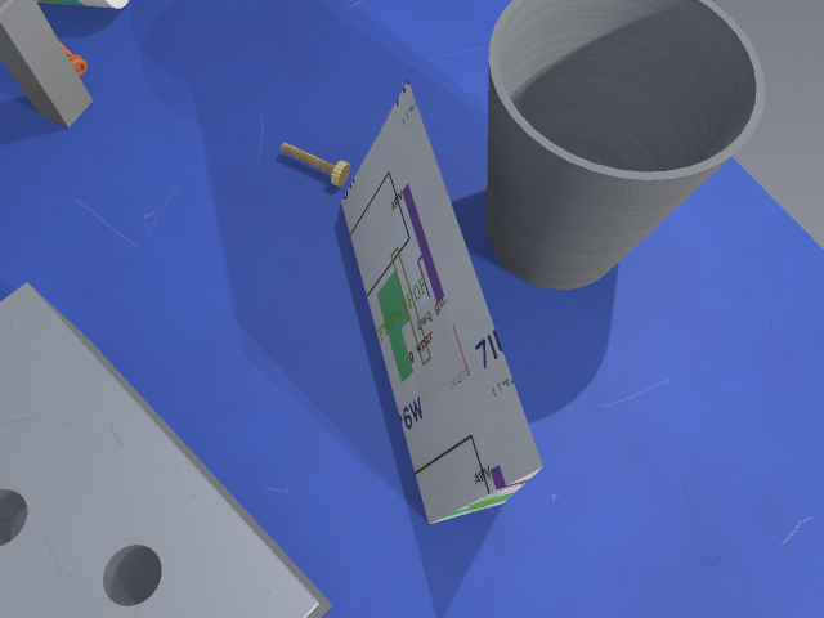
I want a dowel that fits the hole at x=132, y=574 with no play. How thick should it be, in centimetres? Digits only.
1.7
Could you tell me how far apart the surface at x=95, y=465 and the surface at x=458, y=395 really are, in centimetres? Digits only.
11.9
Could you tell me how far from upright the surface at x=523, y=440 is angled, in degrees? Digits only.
23
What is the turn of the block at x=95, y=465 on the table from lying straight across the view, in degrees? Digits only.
44
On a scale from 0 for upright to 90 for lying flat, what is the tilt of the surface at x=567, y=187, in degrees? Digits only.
7
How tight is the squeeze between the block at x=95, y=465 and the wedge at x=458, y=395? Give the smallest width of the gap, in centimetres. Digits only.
4.6
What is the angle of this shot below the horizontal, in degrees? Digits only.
66
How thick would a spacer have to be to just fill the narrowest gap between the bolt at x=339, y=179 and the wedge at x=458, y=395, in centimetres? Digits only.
0.6
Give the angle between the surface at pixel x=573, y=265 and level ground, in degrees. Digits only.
82
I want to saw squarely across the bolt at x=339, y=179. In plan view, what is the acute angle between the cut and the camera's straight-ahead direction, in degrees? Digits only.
27
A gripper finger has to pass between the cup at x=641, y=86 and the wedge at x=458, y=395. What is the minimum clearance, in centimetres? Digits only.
2.2
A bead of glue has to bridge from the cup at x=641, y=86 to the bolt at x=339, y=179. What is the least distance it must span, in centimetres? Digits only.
6.7
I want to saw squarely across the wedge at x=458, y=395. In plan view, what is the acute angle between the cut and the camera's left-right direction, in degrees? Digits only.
20
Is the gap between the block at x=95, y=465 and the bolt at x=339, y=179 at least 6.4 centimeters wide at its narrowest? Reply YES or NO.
YES
